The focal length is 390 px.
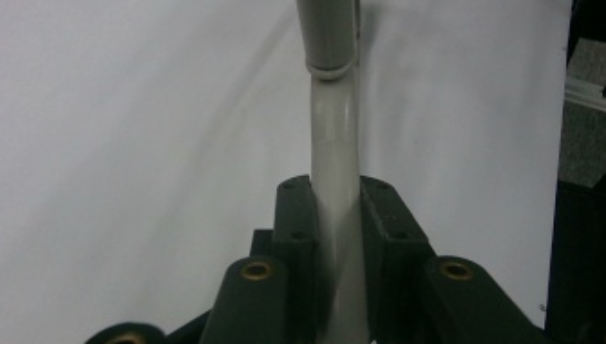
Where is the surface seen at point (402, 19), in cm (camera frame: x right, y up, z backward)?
(7.8, 12.0, -31.0)

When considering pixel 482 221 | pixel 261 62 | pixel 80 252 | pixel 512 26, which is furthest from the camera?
pixel 512 26

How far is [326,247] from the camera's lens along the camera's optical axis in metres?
0.090

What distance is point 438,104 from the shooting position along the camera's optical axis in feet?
0.876

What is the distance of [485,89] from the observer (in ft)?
0.904

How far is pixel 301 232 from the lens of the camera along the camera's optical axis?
0.259ft

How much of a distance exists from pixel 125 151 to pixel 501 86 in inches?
10.07

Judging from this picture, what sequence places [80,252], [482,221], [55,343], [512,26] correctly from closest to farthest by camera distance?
1. [55,343]
2. [80,252]
3. [482,221]
4. [512,26]

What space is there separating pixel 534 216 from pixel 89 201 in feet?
0.836

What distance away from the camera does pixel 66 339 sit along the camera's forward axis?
7.14 inches

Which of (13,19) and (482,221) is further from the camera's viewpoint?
(13,19)

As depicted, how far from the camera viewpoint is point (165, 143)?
0.789ft

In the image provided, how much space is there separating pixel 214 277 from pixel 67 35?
216mm

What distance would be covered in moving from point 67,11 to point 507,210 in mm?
338

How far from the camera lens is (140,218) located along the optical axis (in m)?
0.215

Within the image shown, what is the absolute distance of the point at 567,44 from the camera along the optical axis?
0.304 m

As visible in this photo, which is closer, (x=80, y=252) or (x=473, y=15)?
(x=80, y=252)

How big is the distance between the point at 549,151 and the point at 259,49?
206 millimetres

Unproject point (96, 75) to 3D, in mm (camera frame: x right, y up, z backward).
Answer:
(-141, 66, -267)

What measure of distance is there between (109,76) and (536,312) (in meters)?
0.294

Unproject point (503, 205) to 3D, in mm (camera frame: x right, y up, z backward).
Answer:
(118, -20, -230)

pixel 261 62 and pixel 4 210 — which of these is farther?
pixel 261 62

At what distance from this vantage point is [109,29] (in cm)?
29.0
